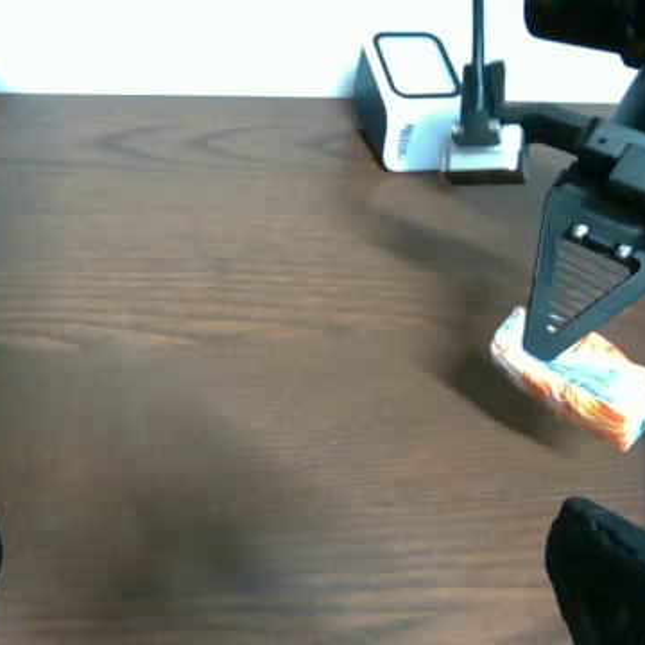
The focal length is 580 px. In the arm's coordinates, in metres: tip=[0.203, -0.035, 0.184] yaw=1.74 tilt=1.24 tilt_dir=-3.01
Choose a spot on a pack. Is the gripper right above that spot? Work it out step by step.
Pack: pixel (592, 380)
Spot straight below the gripper: below the image
Gap right in the image: about 0.168 m
Gap up in the image: about 0.134 m
Image right, in the arm's axes = (cos(yaw), sin(yaw)) = (cos(1.74), sin(1.74)) = (-0.168, 0.986)
Image up, in the arm's axes = (-sin(yaw), cos(yaw)) = (-0.986, -0.168)
Move = gap right * image right + gap up * image up = 0.168 * (-0.168, 0.986) + 0.134 * (-0.986, -0.168) = (-0.160, 0.143) m
New position = tip + move = (0.203, -0.035) + (-0.160, 0.143) = (0.043, 0.108) m
Length of the move = sqrt((-0.160)^2 + 0.143^2) = 0.215 m
Lined up (within 0.02 m)? 0.215 >= 0.02, so no
